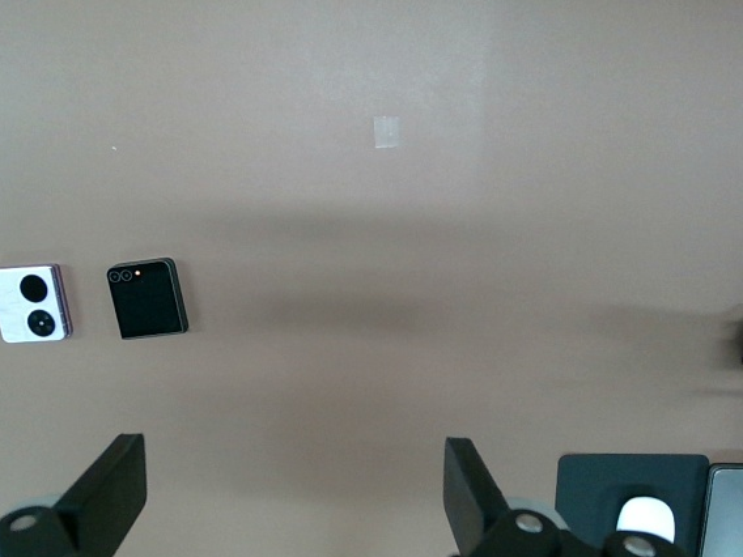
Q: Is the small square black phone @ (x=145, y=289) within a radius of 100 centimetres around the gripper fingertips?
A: Yes
